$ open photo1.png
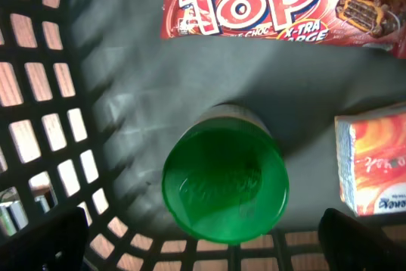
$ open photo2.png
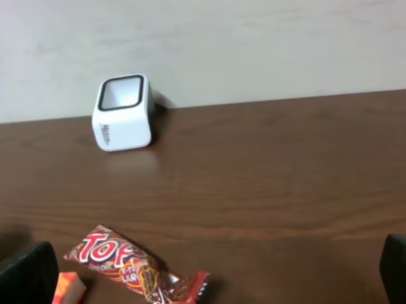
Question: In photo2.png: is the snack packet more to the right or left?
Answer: left

